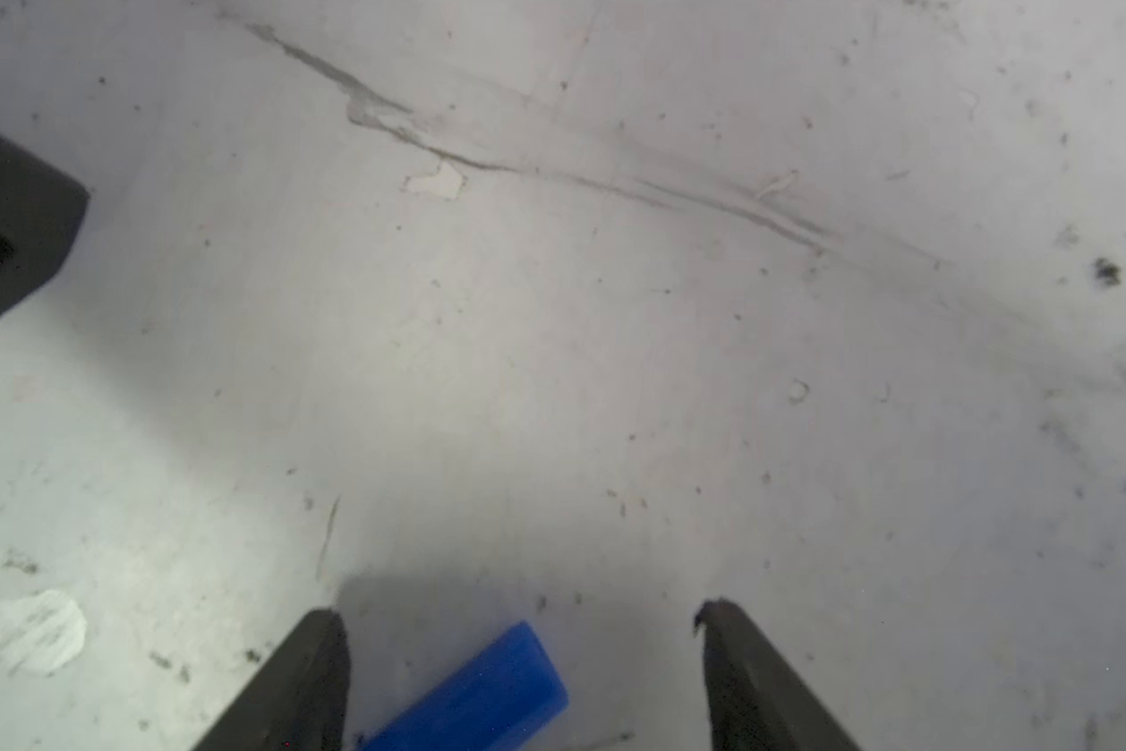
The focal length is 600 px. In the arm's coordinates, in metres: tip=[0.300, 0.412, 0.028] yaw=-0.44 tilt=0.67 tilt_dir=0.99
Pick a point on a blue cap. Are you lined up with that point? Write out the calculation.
Blue cap: at (496, 703)
Where the gripper would land if lowered vertically: (509, 627)
Offset right in the image: about -0.002 m
Offset up in the image: about -0.009 m
Image right, in the arm's axes = (cos(yaw), sin(yaw)) = (cos(-0.44), sin(-0.44)) = (0.905, -0.426)
Image up, in the arm's axes = (-sin(yaw), cos(yaw)) = (0.426, 0.905)
Move = offset right * image right + offset up * image up = -0.002 * (0.905, -0.426) + (-0.009) * (0.426, 0.905) = (-0.006, -0.007) m
Goal = tip + move = (0.300, 0.412) + (-0.006, -0.007) = (0.294, 0.405) m
Distance to move = sqrt((-0.006)^2 + (-0.007)^2) = 0.009 m
Lined up (within 0.02 m)? 0.009 < 0.02, so yes
